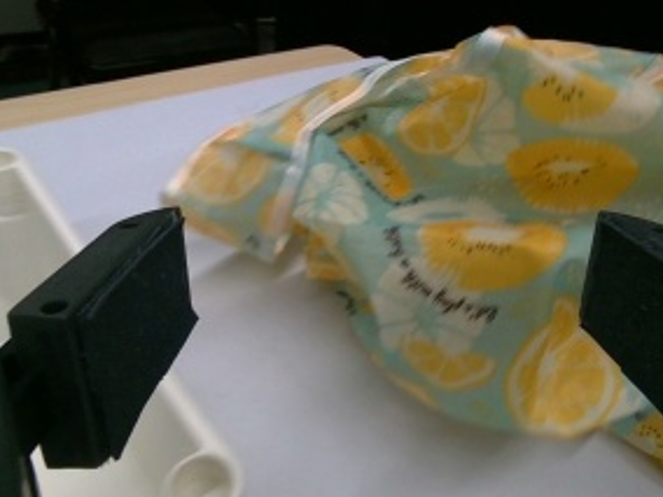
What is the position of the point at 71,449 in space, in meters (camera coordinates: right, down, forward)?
(-0.035, 0.027, 0.071)

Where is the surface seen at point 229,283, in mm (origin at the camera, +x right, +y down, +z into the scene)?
(-58, 20, 293)

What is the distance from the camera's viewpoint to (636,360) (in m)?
0.088

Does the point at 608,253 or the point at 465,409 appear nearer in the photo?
the point at 608,253

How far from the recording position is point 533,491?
0.725 ft

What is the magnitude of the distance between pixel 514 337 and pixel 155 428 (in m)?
0.129

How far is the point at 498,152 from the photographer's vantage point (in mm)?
185

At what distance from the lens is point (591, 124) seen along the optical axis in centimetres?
17.1

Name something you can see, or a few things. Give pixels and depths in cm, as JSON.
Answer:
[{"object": "cloth", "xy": [512, 178], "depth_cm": 18.7}]

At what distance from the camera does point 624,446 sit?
0.790ft

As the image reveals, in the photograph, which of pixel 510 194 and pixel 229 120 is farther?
pixel 229 120

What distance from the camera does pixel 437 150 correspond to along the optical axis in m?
0.193

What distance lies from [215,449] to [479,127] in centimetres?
13.9

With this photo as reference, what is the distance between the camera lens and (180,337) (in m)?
0.095

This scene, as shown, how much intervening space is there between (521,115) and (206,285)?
0.628ft

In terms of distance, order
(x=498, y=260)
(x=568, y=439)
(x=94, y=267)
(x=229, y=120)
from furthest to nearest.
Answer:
(x=229, y=120) → (x=568, y=439) → (x=498, y=260) → (x=94, y=267)

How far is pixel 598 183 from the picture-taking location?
0.584ft

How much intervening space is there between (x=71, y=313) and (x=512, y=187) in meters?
0.162
